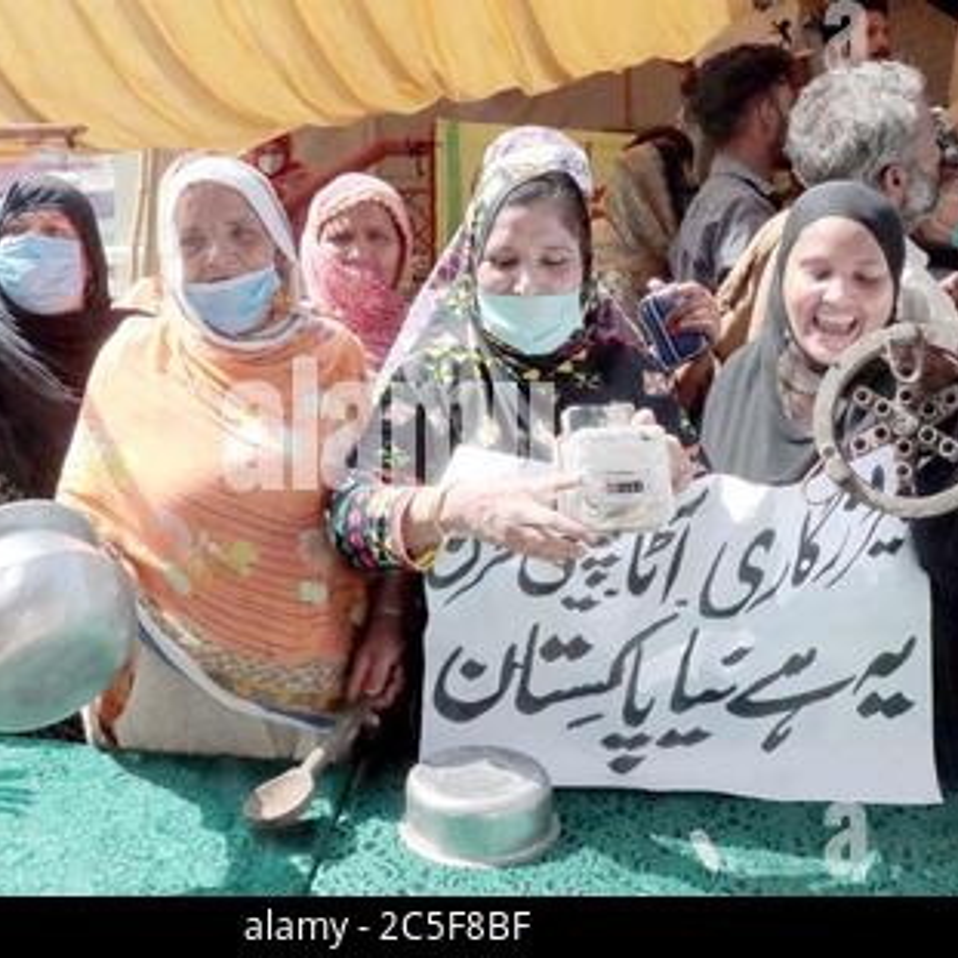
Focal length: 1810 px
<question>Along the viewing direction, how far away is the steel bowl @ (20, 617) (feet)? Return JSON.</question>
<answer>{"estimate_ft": 8.2}</answer>
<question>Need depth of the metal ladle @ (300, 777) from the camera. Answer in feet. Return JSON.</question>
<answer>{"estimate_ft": 9.0}</answer>
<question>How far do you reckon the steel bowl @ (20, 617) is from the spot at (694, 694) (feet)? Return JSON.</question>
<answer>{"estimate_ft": 3.3}</answer>
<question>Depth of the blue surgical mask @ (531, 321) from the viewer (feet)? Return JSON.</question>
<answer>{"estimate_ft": 9.1}</answer>
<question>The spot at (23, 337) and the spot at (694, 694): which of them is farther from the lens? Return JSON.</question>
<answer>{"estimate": "spot at (23, 337)"}</answer>
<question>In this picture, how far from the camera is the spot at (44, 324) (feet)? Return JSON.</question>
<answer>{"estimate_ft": 11.1}</answer>
